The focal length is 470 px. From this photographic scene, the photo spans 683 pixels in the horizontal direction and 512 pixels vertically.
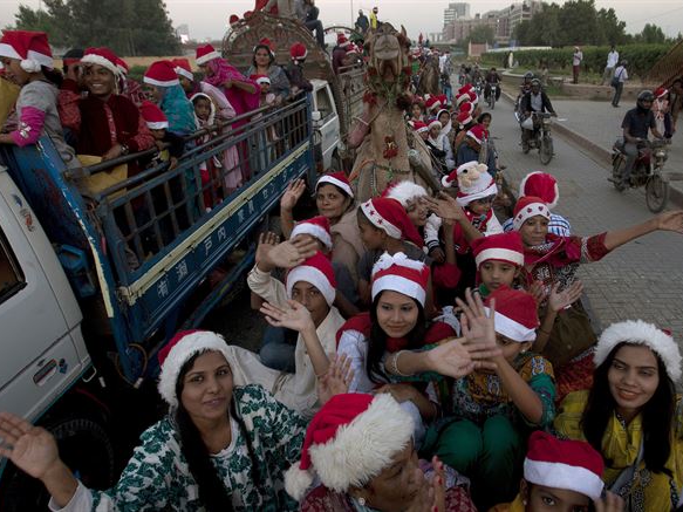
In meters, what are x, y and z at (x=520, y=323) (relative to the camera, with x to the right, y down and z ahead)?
(0.80, 0.30, 2.08)

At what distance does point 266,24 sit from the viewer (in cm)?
1022

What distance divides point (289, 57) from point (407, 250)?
25.0ft

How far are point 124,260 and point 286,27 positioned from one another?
8848 millimetres

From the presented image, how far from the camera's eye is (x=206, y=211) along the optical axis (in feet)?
14.1

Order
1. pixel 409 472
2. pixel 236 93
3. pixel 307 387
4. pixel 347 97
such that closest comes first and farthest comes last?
pixel 409 472 < pixel 307 387 < pixel 236 93 < pixel 347 97

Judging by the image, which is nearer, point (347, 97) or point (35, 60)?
point (35, 60)

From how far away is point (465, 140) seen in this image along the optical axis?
249 inches

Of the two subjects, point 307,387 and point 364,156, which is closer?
point 307,387

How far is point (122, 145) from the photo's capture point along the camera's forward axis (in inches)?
139

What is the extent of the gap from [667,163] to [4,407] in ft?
39.1

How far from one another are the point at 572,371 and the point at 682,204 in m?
6.96

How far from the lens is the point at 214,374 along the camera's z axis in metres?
1.93

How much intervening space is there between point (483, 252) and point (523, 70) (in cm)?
4373

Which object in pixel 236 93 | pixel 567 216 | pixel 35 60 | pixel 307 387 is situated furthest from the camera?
pixel 567 216

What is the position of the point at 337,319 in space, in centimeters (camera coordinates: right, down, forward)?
(-2, 38, 279)

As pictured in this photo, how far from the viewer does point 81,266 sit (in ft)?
8.95

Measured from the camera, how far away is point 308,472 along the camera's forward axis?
1.67 m

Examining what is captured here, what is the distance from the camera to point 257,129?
502 centimetres

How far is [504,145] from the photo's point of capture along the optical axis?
13.5 m

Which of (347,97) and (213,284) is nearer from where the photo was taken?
(213,284)

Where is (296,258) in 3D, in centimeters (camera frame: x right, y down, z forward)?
(-26, 1, 275)

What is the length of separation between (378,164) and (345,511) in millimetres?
3639
